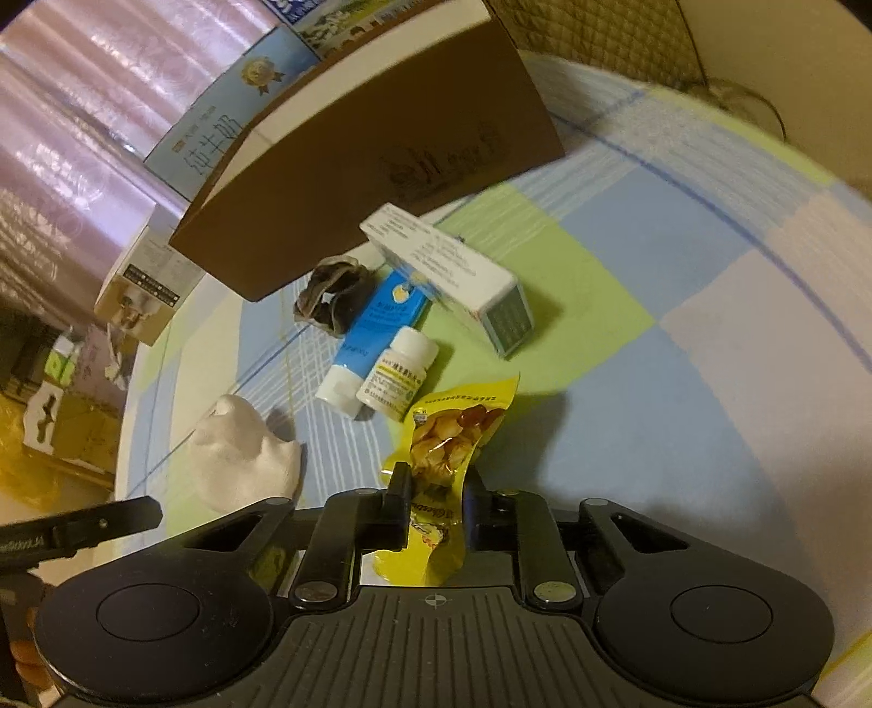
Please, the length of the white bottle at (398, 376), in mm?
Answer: Around 49 mm.
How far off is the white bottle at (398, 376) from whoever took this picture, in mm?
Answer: Around 215 mm.
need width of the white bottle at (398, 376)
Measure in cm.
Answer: Around 2.8 cm.
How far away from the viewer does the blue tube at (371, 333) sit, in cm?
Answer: Around 25.5 cm.
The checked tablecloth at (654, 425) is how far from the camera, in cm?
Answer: Around 15.4 cm.
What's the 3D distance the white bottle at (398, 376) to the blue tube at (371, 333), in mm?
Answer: Around 53 mm.
